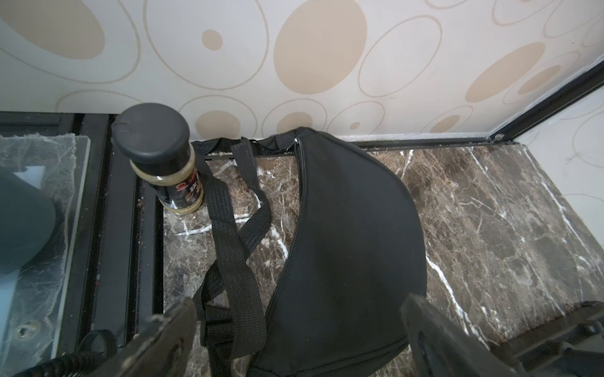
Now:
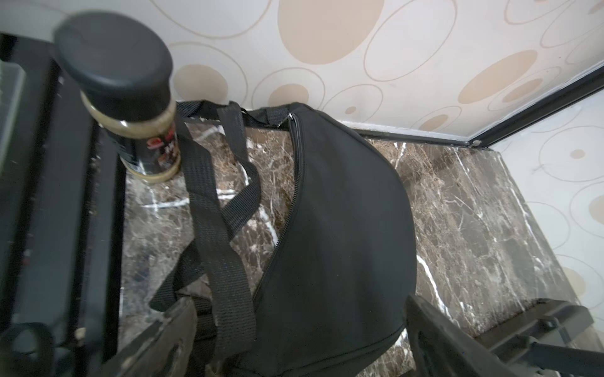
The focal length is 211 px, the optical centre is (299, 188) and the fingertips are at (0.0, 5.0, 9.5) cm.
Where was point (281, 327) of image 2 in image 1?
[294, 332]
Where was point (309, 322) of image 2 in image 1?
[319, 327]
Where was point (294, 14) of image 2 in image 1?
[288, 59]
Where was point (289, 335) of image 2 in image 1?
[301, 339]
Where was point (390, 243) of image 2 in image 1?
[397, 251]
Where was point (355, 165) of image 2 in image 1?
[358, 179]
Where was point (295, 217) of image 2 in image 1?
[301, 233]
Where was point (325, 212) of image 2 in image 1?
[329, 226]
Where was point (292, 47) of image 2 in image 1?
[290, 84]
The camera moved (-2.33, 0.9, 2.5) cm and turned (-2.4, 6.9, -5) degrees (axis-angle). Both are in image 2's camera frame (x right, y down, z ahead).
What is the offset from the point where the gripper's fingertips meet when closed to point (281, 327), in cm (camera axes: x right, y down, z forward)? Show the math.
Same point in image 1: (294, 332)
Lens distortion: small
Corrected for the turn = (294, 332) rotated by (2.4, -6.9, 5) degrees = (257, 319)
Shift in x = 257 - 281 = -24 px
Pixels from centre = 257 - 299 = -42 px
Depth = (focal length * move right - pixels from centre * move ahead) / shift = (211 * (-2.33) - (-42) * 2.5) / (-24) = (-491.63 - (-105)) / (-24) = -386.63 / (-24) = 16.1 cm
Right of the camera ~ -1.3 cm
Down from the camera ~ 10.0 cm
From the fingertips = (right, down, depth) - fingertips = (-1.3, 10.0, 16.1) - (0.0, 5.0, 9.5) = (-1.3, 5.0, 6.6) cm
Between the fingers? no
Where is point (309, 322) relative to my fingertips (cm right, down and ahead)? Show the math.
Same point in image 1: (319, 327)
Lens distortion: small
Corrected for the turn = (319, 327) rotated by (2.4, -6.9, 5) degrees = (282, 315)
Shift in x = 282 - 309 = -27 px
Pixels from centre = 282 - 299 = -17 px
Depth = (focal length * move right - pixels from centre * move ahead) / shift = (211 * (-2.33) - (-17) * 2.5) / (-27) = (-491.63 - (-42.5)) / (-27) = -449.13 / (-27) = 16.6 cm
Right of the camera ~ 0.8 cm
Down from the camera ~ 9.8 cm
From the fingertips = (right, down, depth) - fingertips = (0.8, 9.8, 16.6) - (0.0, 5.0, 9.5) = (0.8, 4.8, 7.1) cm
Between the fingers? no
